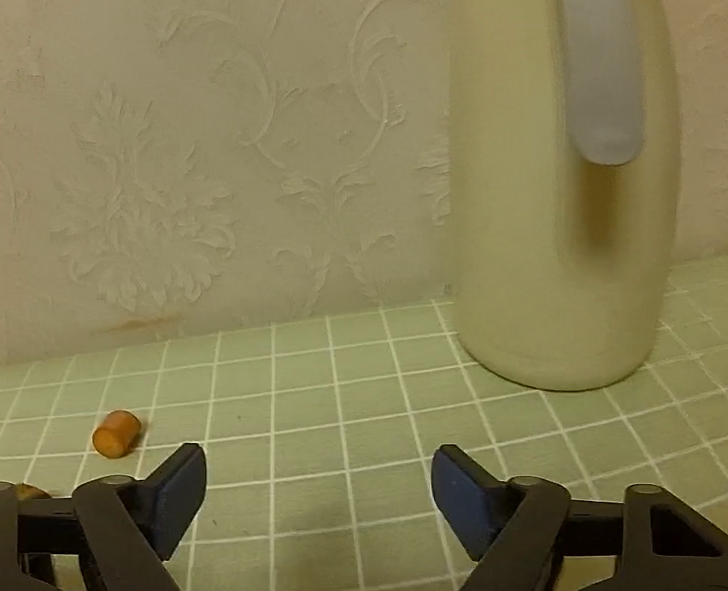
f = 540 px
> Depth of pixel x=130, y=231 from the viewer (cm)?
35.6 centimetres.
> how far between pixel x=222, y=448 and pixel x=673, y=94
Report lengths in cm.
29.2 centimetres.
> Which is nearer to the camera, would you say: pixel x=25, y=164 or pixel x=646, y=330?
Pixel x=646, y=330.
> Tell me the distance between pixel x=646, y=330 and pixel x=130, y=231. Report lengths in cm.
33.5 centimetres.
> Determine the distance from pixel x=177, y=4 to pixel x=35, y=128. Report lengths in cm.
12.7 centimetres.
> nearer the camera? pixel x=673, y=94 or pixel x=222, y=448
Pixel x=673, y=94.
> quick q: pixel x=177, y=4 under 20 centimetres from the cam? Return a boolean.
False
